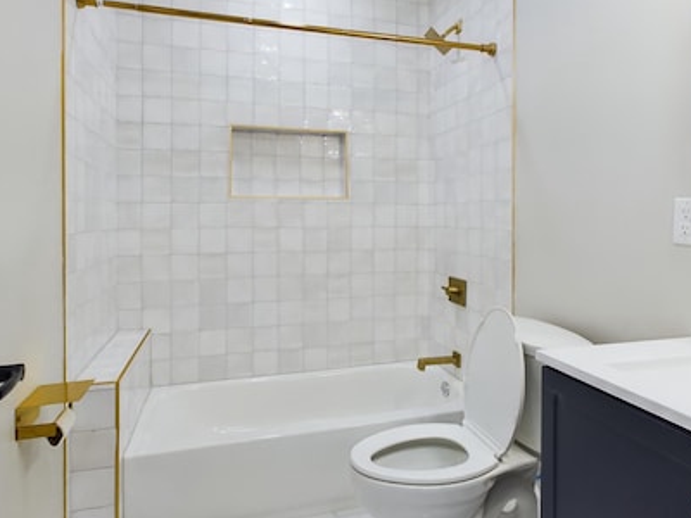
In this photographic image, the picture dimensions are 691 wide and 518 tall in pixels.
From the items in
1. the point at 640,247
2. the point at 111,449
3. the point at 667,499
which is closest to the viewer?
the point at 667,499

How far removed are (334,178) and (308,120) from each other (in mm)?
350

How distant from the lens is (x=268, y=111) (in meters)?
2.70

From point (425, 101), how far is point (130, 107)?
157 centimetres

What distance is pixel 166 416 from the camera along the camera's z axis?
247 cm

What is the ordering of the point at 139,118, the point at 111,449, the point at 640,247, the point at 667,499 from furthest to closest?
the point at 139,118
the point at 111,449
the point at 640,247
the point at 667,499

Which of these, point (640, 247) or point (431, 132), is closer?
point (640, 247)

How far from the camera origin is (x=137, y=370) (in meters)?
2.28

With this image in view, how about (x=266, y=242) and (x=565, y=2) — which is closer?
(x=565, y=2)

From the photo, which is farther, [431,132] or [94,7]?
[431,132]

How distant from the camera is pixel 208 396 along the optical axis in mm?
2669

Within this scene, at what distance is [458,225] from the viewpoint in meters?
2.60

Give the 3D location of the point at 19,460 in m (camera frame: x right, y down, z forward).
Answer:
(-0.81, 0.50, 1.40)

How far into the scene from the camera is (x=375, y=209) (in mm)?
2868

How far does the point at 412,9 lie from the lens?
2840mm

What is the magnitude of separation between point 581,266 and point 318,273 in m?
1.46

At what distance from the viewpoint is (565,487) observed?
1.15 m

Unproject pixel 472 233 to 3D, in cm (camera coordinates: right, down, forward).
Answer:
(62, -13, 246)

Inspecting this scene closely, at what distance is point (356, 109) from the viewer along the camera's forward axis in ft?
9.21

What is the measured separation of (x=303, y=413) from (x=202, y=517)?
2.62ft

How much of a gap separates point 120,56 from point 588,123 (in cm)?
217

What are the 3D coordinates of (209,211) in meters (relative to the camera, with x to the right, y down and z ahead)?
(-0.69, -0.25, 2.68)

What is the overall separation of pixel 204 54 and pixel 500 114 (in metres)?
1.52
